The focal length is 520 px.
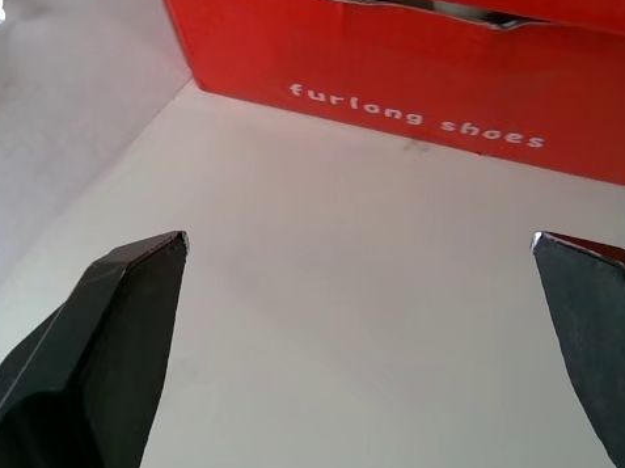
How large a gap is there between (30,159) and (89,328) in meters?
0.174

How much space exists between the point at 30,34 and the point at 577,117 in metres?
0.228

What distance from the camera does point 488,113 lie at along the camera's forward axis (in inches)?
7.21

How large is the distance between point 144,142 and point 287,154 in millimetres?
61

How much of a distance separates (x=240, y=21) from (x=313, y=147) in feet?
0.192

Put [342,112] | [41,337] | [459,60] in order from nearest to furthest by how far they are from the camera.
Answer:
[41,337], [459,60], [342,112]

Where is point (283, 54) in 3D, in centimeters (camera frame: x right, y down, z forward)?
(-1.1, -6.6, 18.7)

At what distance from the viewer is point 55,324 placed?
67 mm

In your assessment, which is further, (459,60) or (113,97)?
(113,97)

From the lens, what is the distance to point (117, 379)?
0.069 metres

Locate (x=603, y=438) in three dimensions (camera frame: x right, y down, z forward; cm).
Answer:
(4.5, 3.2, 7.8)

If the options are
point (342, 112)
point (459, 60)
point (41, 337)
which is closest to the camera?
point (41, 337)

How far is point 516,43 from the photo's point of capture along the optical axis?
0.153m

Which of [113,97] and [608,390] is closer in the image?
[608,390]

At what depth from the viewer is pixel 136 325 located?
2.94 inches

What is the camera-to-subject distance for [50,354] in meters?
0.063

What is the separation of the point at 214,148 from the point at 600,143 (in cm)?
14.9

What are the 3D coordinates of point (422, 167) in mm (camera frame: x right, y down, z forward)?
(45, -27, 209)

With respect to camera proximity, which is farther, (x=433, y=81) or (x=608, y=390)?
(x=433, y=81)

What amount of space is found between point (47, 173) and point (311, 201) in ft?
0.353

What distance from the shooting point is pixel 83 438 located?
0.204 ft

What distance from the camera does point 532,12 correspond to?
5.39 inches

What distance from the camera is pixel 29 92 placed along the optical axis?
21.7cm
